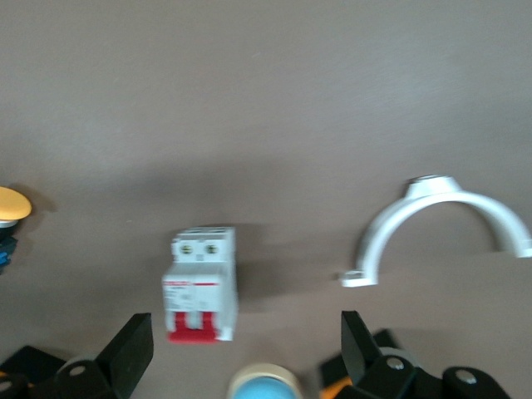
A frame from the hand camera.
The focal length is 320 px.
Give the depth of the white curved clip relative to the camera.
0.235 m
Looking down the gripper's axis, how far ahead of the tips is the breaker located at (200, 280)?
0.044 m
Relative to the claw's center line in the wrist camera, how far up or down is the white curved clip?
0.058 m up
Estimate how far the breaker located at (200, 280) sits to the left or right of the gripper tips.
0.032 m left
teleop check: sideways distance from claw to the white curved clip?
0.129 m right
